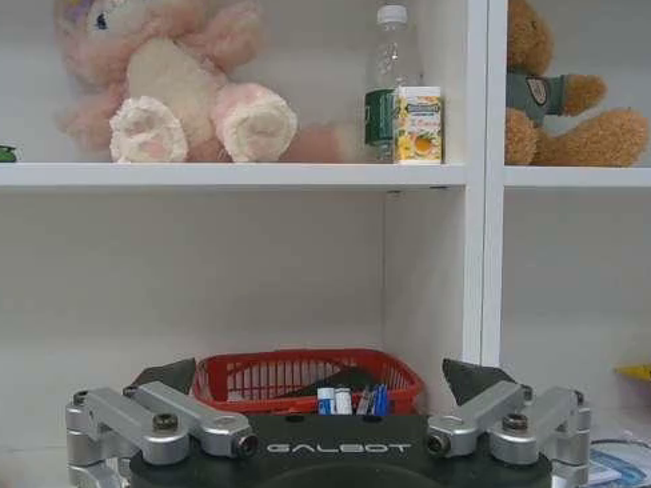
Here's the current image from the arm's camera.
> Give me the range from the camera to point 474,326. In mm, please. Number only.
495
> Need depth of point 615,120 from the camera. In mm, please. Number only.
555
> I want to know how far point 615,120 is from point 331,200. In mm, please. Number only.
334
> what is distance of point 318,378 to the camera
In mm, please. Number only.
704
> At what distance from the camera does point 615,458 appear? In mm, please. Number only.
594
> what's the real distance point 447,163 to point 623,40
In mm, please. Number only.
455
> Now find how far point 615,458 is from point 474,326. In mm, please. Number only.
265
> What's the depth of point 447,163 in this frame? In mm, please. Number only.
521
